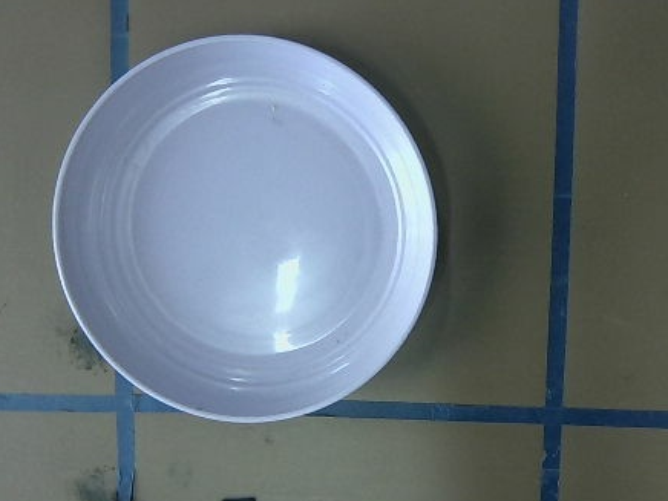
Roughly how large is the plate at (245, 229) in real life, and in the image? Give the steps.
Physical span: about 20.1 cm
Edges: (244, 36), (244, 422)
Apparent span = 422 - 36 = 386 px
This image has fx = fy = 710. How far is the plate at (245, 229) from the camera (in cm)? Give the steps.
Depth = focal length * physical span / apparent span = 710 * 20.1 / 386 = 37.0 cm
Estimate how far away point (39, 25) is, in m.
0.387
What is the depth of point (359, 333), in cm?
38.7
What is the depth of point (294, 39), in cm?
38.3
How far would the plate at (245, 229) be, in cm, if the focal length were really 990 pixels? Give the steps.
Depth = focal length * physical span / apparent span = 990 * 20.1 / 386 = 51.6 cm
